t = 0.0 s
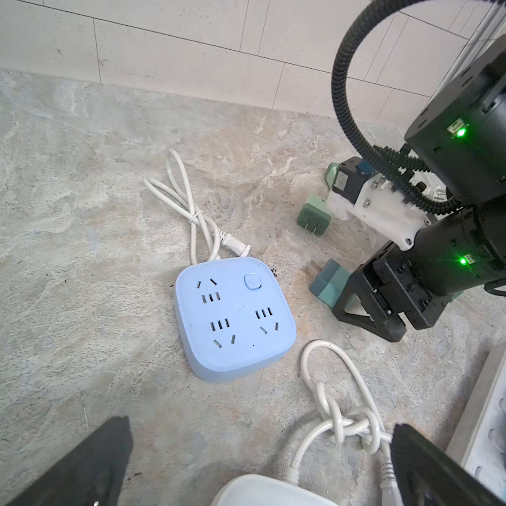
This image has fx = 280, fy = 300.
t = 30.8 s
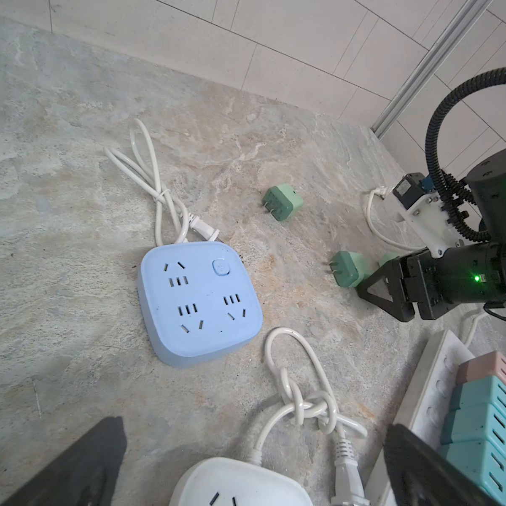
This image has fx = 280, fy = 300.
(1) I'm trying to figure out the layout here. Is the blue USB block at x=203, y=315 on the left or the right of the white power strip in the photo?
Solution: left
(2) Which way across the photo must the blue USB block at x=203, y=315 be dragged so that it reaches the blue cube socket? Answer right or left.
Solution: right
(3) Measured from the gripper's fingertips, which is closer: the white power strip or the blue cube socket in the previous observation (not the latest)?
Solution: blue cube socket
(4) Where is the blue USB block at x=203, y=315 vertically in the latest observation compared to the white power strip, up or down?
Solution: up
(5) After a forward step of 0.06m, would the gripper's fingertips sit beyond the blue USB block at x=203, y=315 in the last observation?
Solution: no
